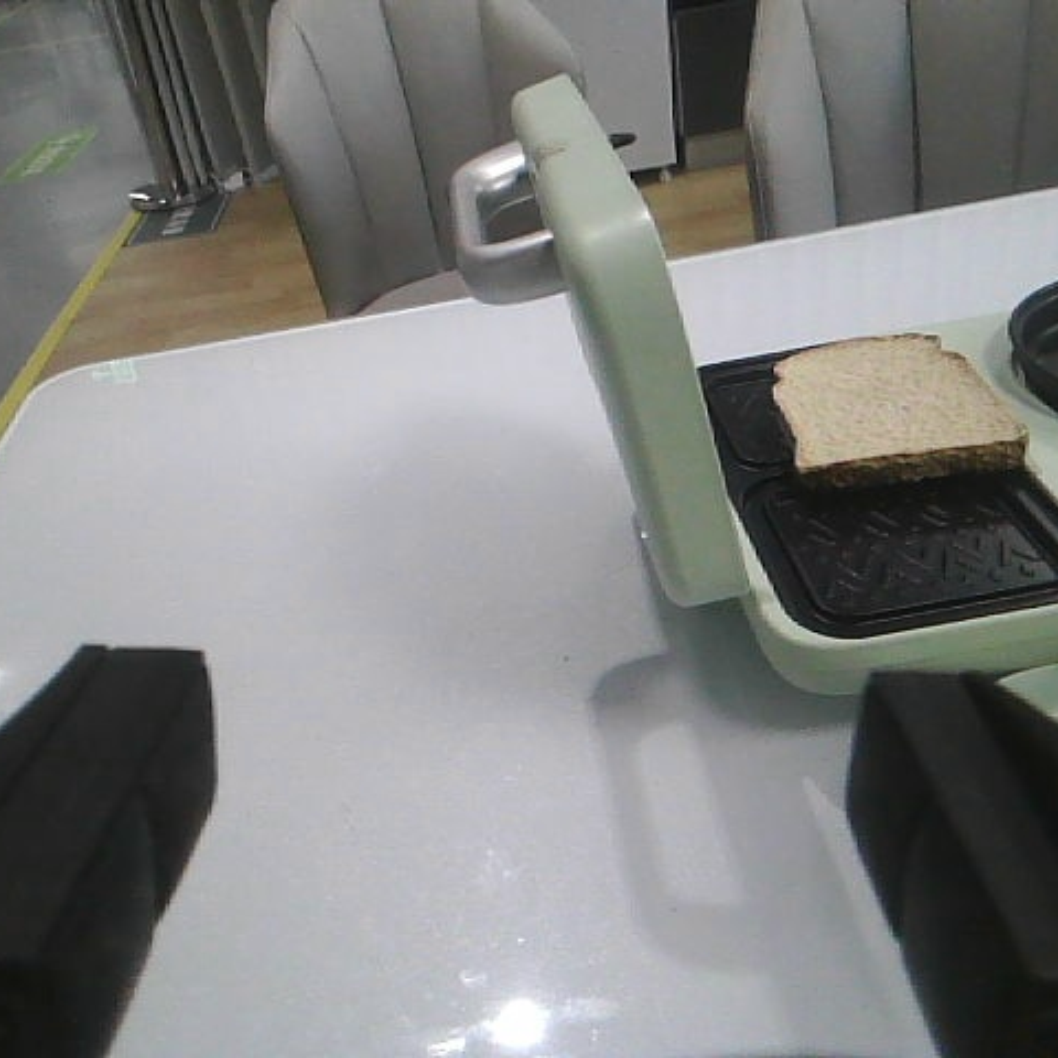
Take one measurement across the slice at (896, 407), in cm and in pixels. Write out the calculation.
Actual size ≈ 10.3 cm
Opposite edges: (785, 419), (998, 398)
Apparent size = √((998 - 785)² + (419 - 398)²) = 214 px
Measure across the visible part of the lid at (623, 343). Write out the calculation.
Actual size ≈ 3.4 cm
Opposite edges: (588, 355), (682, 325)
Apparent size = √((682 - 588)² + (355 - 325)²) = 99 px
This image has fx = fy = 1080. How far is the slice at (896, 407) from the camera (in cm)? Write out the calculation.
Depth = focal length · actual size / apparent size = 1080 · 10.3 / 214 = 52.0 cm
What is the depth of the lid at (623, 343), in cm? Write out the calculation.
Depth = focal length · actual size / apparent size = 1080 · 3.4 / 99 = 37.1 cm
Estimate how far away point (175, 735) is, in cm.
9.4
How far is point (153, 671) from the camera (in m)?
0.100
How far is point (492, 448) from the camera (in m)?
0.717
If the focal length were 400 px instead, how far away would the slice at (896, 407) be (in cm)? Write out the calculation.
Depth = focal length · actual size / apparent size = 400 · 10.3 / 214 = 19.3 cm
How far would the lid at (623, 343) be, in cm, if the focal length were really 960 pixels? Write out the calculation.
Depth = focal length · actual size / apparent size = 960 · 3.4 / 99 = 33.0 cm
